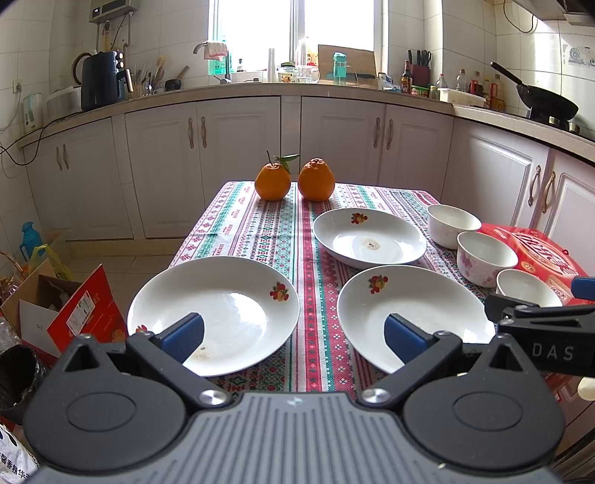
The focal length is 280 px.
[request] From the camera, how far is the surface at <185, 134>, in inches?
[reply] 43.0
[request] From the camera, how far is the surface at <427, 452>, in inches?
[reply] 1.5
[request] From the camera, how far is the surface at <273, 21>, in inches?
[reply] 50.3
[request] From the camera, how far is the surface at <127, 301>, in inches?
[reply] 43.1
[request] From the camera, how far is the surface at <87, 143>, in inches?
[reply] 40.9
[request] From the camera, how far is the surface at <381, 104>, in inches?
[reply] 41.8
